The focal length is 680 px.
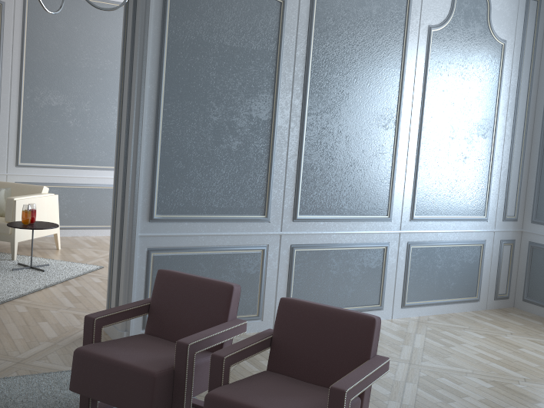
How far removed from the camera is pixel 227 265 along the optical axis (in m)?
4.35

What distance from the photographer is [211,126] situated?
4.16 metres

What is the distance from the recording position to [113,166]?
7.61m

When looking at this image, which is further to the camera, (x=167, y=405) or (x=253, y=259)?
(x=253, y=259)

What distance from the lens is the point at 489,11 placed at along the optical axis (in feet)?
17.0

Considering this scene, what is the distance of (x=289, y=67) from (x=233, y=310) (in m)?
1.88

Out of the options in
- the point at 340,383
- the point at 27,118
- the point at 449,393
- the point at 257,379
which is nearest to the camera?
the point at 340,383

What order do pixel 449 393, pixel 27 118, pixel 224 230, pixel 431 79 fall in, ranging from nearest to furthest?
1. pixel 449 393
2. pixel 224 230
3. pixel 431 79
4. pixel 27 118

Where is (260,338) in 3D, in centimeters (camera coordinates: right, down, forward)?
(-5, 56, 288)

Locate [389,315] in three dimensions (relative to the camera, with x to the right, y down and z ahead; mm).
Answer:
(880, 830, 5092)

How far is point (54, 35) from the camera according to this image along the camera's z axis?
7111 mm

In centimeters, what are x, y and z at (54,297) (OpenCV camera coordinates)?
(-158, 68, 499)

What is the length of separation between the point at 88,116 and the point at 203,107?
12.0 feet

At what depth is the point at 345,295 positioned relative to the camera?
191 inches

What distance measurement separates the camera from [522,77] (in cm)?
547

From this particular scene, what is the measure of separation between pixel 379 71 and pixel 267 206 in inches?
49.6

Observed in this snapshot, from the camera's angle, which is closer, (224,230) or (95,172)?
(224,230)

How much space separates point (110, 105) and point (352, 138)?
146 inches

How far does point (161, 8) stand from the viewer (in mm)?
3908

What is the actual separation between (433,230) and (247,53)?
2.04m

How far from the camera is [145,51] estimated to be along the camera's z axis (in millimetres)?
3900

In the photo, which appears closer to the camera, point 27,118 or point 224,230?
point 224,230

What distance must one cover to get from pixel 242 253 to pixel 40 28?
13.3 ft
